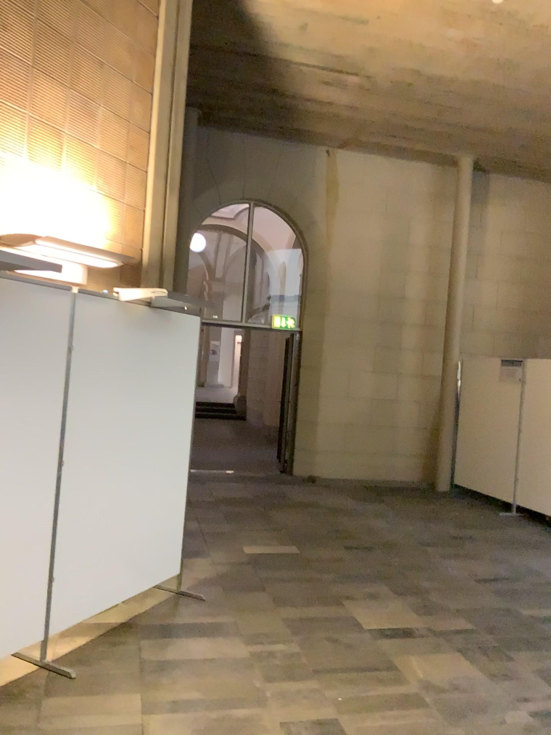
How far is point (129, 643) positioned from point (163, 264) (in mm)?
2361

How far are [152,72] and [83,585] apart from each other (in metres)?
3.20

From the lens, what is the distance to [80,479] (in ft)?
10.8

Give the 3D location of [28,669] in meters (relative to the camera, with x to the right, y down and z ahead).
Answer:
(-1.23, 1.55, 3.04)

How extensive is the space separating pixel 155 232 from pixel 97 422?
54.6 inches

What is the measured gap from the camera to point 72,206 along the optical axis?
3.40 metres

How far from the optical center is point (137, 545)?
3.81 m

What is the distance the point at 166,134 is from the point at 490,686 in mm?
3795

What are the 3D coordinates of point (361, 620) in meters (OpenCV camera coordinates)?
(0.56, 1.67, 3.89)

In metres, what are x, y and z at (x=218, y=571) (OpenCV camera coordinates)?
(-0.42, 1.58, 4.52)

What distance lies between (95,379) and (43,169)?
114 cm

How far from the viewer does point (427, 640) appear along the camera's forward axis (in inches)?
145

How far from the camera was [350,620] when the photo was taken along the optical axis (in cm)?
388

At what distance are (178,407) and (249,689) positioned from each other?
1727mm

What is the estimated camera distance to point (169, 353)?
3.91 meters

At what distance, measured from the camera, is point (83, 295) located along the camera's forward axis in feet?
10.6

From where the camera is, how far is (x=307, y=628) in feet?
12.2

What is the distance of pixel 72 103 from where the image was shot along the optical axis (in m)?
3.38
